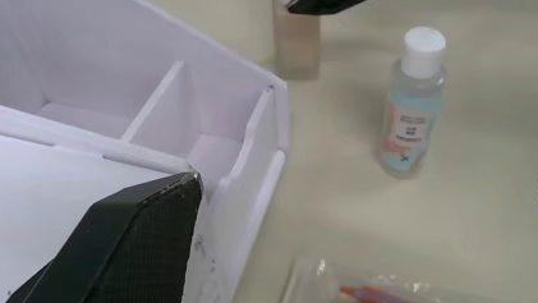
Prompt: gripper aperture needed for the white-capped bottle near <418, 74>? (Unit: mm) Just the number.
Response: 32

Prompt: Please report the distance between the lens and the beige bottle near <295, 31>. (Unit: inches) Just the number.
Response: 14.2

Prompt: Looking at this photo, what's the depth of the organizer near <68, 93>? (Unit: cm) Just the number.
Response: 32.3

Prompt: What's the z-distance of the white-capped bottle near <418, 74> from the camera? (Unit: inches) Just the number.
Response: 11.1

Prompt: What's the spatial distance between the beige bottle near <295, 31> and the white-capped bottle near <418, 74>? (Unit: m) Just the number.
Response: 0.116

